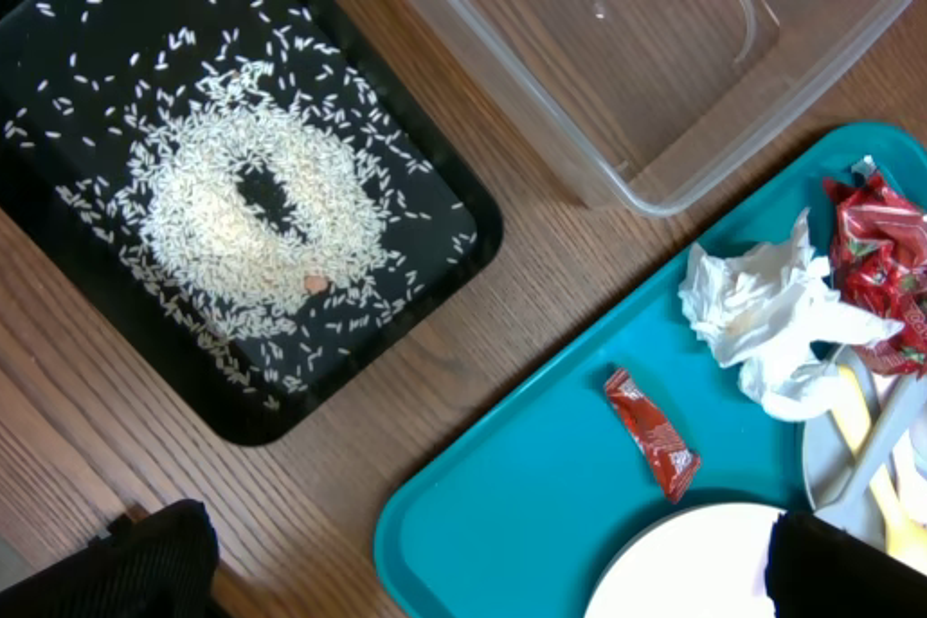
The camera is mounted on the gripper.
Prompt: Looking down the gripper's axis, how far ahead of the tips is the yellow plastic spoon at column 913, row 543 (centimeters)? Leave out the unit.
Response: 19.4

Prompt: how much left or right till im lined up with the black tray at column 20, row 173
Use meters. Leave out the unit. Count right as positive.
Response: -0.251

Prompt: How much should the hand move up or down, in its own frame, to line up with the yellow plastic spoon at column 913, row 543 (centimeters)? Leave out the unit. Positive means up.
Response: -20.7

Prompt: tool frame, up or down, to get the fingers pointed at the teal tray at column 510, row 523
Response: down

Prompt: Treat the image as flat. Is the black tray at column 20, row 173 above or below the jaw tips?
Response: above

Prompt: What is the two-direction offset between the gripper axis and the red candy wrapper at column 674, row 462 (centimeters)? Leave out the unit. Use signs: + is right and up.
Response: [10.8, -15.4]

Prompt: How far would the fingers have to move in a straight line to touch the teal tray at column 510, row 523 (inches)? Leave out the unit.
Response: 10.9

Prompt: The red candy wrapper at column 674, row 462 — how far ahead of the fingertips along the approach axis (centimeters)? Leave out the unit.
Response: 20.7

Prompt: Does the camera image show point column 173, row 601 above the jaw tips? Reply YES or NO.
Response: NO

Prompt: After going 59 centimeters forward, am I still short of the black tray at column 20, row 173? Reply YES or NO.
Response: NO

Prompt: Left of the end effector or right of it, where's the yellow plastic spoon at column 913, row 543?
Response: right

